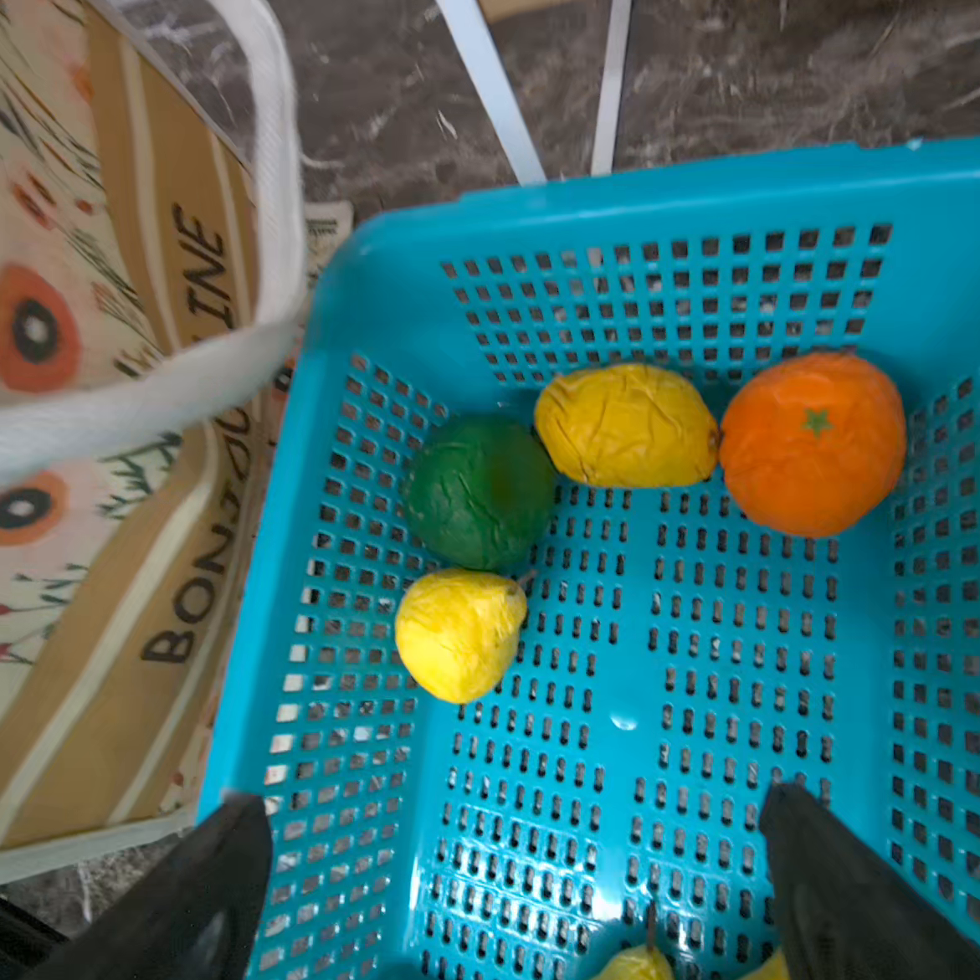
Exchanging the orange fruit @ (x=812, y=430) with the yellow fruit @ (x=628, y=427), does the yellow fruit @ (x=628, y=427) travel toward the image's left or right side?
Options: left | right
right
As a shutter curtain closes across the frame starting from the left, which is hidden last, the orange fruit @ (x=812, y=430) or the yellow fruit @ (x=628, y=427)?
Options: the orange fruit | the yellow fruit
the orange fruit
